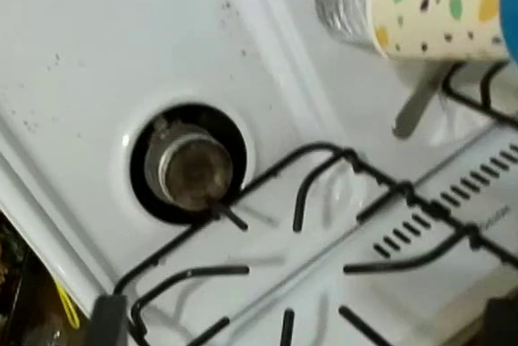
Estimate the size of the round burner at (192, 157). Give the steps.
Physical span ≈ 10.0 cm
Opposite edges: (136, 194), (238, 129)
Span in pixels = sqrt((238 - 136)^2 + (194 - 129)^2) = 121 px
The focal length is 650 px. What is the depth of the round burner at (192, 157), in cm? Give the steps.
Depth = focal length * physical span / span in pixels = 650 * 10.0 / 121 = 53.7 cm
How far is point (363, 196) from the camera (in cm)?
58.0
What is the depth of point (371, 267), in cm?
53.9
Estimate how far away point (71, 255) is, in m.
0.501
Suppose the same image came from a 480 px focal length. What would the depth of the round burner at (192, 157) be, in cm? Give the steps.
Depth = focal length * physical span / span in pixels = 480 * 10.0 / 121 = 39.7 cm
